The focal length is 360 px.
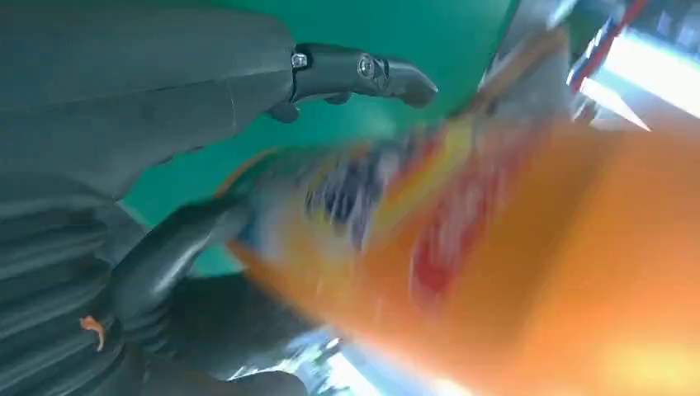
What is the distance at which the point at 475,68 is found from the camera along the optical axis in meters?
0.775

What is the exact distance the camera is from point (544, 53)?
3.266 feet

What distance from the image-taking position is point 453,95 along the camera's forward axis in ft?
2.516

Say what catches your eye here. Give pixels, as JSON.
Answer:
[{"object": "blurred bottle", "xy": [495, 263]}]

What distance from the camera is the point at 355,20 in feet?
1.243

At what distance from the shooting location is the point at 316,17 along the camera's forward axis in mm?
335

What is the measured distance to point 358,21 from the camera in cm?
38.4
